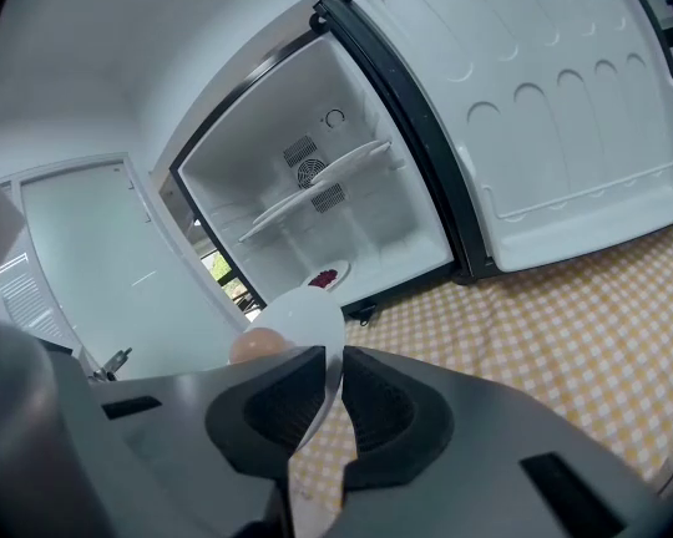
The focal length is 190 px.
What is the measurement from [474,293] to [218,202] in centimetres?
52.9

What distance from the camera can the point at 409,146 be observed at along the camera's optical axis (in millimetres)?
225

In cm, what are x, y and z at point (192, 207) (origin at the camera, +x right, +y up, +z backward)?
(-30.0, 12.4, -32.2)

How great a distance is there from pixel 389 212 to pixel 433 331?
0.314 metres

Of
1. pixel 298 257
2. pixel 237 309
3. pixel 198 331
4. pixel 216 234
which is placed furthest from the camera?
pixel 237 309

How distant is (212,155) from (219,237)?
6.97 inches

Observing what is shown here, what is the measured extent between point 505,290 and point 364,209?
1.181 feet

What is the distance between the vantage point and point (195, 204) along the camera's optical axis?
0.319 m

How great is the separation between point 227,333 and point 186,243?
0.810m

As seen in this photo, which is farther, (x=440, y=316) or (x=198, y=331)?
(x=198, y=331)

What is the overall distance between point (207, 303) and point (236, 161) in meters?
1.351

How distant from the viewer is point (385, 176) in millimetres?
423

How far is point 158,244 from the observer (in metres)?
1.112

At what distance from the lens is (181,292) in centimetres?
117.4

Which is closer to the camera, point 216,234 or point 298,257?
point 216,234

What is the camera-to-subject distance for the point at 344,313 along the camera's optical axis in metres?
0.384

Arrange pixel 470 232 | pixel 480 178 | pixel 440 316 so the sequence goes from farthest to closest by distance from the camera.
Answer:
pixel 440 316 > pixel 470 232 > pixel 480 178

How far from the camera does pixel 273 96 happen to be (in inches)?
9.80

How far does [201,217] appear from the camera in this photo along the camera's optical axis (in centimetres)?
33.0

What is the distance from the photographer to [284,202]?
34.4 centimetres

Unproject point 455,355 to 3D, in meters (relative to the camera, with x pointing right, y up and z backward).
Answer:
(0.153, -0.114, -0.211)

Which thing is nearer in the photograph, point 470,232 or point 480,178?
point 480,178

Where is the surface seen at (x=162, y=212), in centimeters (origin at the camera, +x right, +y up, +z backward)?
(-141.8, 43.6, -115.8)
